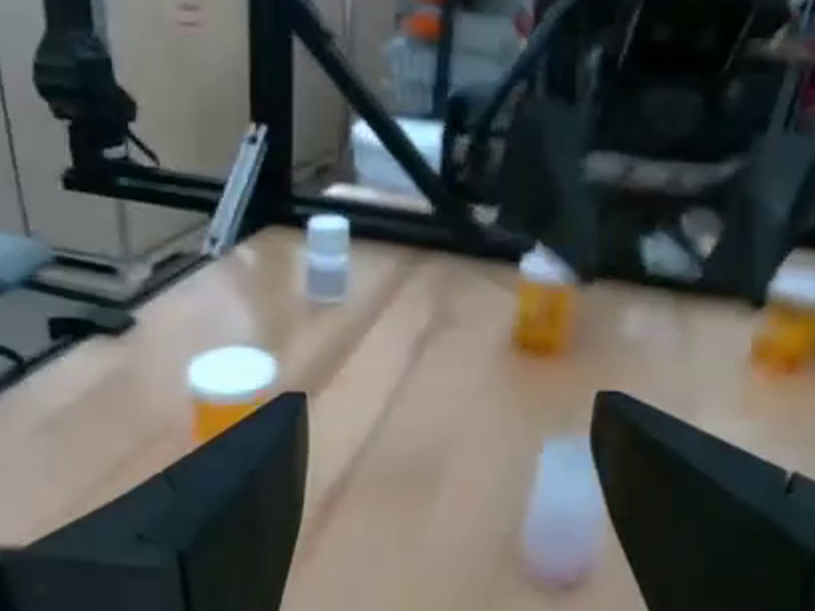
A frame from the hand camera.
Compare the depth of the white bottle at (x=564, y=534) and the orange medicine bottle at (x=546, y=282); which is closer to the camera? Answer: The white bottle
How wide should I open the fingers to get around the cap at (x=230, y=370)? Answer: Around 42 millimetres
